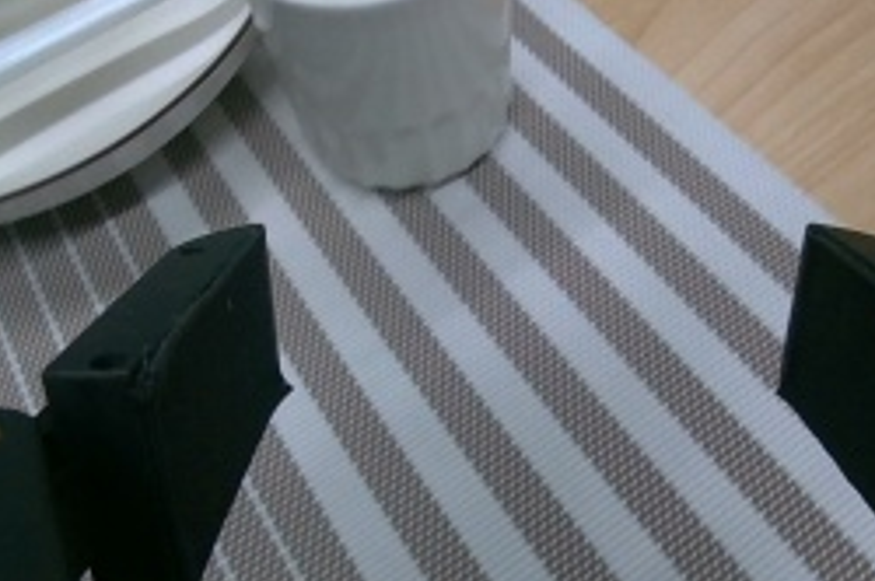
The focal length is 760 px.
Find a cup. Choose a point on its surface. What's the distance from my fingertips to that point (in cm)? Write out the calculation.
Where the fingertips would meet: pixel (520, 272), depth ≈ 10.8 cm
Cup: pixel (379, 33), depth ≈ 16.6 cm
Forward = object depth - fingertip depth = 16.6 - 10.8 = 5.8 cm
Right of the fingertips ≈ -2.8 cm
Down from the fingertips ≈ -5.5 cm
Distance = √(forward² + right² + down²) = √(5.8² + (-2.8)² + (-5.5)²) = 8.5 cm
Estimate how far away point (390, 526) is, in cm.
17.3
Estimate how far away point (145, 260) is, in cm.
21.4
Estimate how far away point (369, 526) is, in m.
0.17
